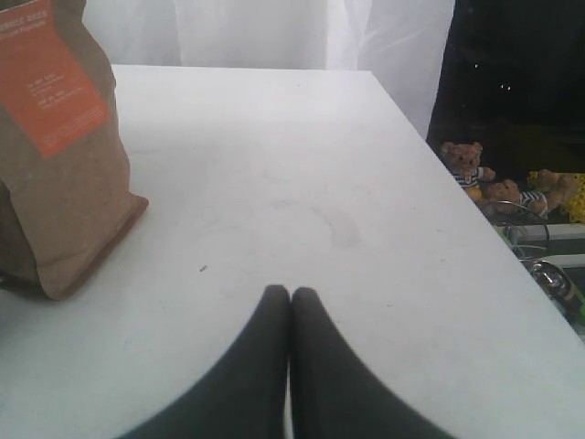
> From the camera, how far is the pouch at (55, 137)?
28.6 cm
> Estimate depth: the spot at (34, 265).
29.5 cm
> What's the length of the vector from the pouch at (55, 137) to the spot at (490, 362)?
30.6 cm
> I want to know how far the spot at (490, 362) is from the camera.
28.2 cm
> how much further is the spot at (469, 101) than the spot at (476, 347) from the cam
92.7 cm
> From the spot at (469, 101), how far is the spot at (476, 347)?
105.6 cm
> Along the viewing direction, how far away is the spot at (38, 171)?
27.9 cm
